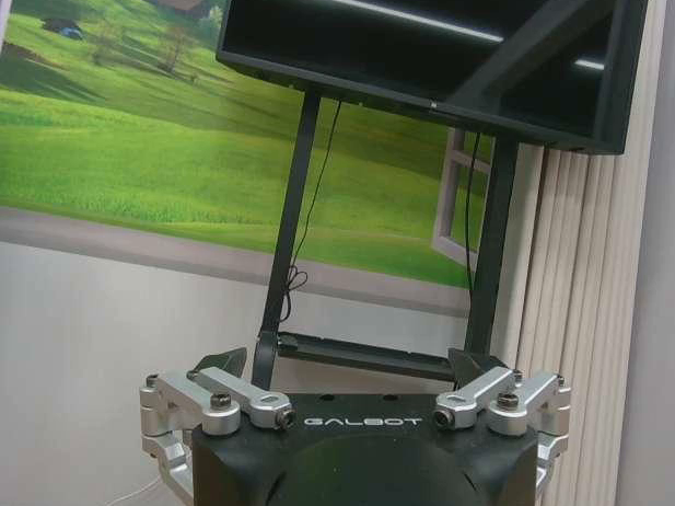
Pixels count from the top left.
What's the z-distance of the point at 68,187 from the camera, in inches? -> 40.7 in
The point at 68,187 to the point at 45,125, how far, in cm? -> 16.1 cm
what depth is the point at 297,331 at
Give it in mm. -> 1130 mm
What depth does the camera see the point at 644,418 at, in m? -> 1.114 m
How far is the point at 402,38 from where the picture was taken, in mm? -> 943 mm
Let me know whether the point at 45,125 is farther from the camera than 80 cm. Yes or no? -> yes
